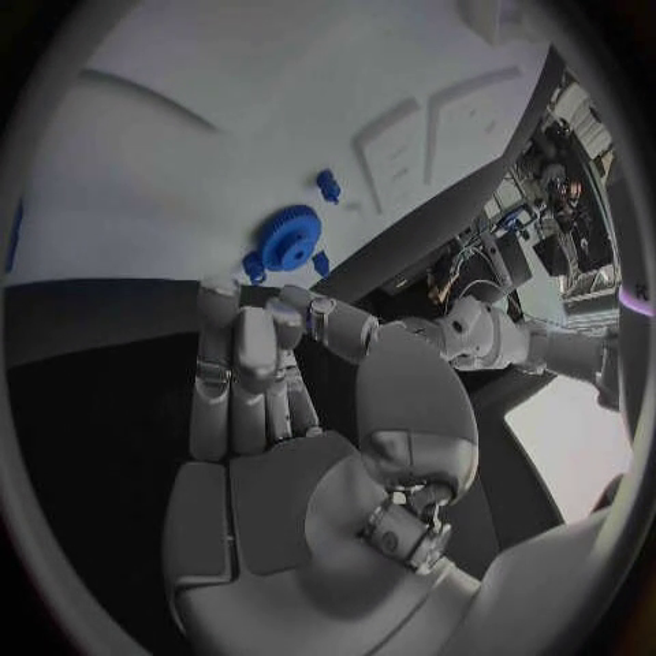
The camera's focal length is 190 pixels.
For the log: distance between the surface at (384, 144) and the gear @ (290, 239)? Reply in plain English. A string stretched from the surface at (384, 144) to the gear @ (290, 239) would measure 9.4 cm.
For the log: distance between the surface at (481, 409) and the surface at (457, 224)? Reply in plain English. A string stretched from the surface at (481, 409) to the surface at (457, 224) would measure 223.9 cm.
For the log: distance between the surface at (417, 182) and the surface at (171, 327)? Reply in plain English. A string stretched from the surface at (417, 182) to the surface at (171, 327) would measure 32.9 cm.
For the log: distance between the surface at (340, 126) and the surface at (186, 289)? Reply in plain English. A string stretched from the surface at (340, 126) to the surface at (186, 289) would measure 17.8 cm.
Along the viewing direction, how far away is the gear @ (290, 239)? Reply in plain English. The range from the camera to the gear @ (290, 239) is 14.1 cm.
